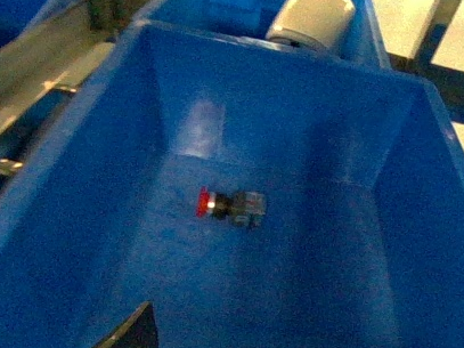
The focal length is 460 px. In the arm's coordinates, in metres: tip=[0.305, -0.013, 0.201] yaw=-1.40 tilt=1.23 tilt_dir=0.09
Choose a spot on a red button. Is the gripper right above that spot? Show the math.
Red button: at (229, 204)
Spot straight below the gripper: below the picture
Offset right in the picture ≈ -0.027 m
Offset up in the picture ≈ 0.316 m
Picture right, in the arm's axes = (cos(yaw), sin(yaw)) = (cos(-1.40), sin(-1.40)) = (0.170, -0.985)
Picture up, in the arm's axes = (-sin(yaw), cos(yaw)) = (0.985, 0.170)
Move = offset right · picture right + offset up · picture up = -0.027 · (0.170, -0.985) + 0.316 · (0.985, 0.170) = (0.307, 0.080) m
New position = tip + move = (0.305, -0.013) + (0.307, 0.080) = (0.612, 0.067) m
Distance to move = √(0.307² + 0.080²) = 0.317 m
Lined up (within 0.02 m)? 0.317 ≥ 0.02, so no
